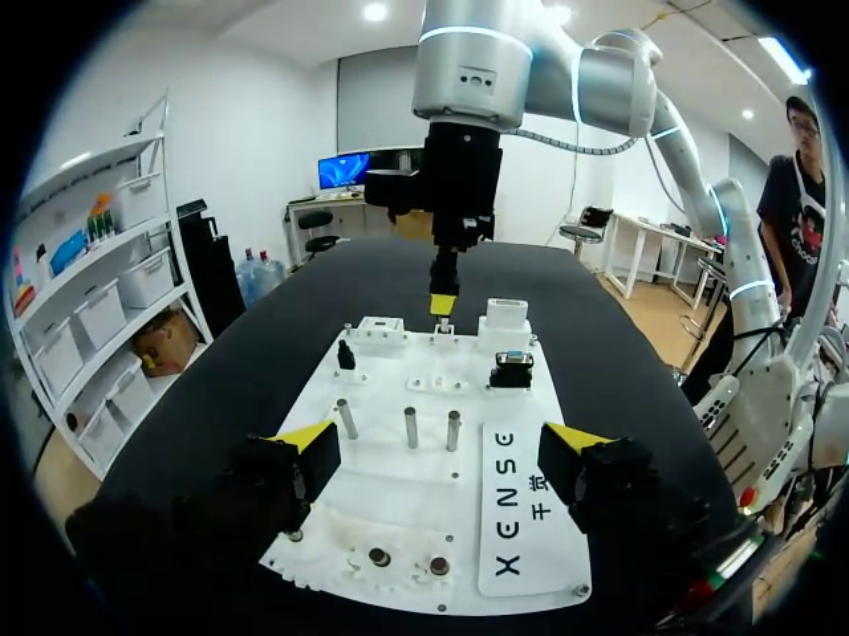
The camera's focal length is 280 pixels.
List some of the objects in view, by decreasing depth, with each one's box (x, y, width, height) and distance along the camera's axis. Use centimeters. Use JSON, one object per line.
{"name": "white desk", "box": [283, 193, 108, 71], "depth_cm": 289.0}
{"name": "computer monitor", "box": [318, 154, 52, 35], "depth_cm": 261.3}
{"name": "black office chair", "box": [297, 211, 43, 49], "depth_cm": 202.1}
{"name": "black office chair", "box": [558, 207, 55, 53], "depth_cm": 193.8}
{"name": "white desk", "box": [602, 213, 120, 96], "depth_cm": 192.3}
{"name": "metal peg", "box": [337, 399, 21, 41], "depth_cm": 18.5}
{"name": "metal peg", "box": [405, 407, 13, 42], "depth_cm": 18.1}
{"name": "metal peg", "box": [447, 411, 15, 41], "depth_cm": 17.7}
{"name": "white assembly board", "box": [261, 318, 331, 298], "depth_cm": 16.4}

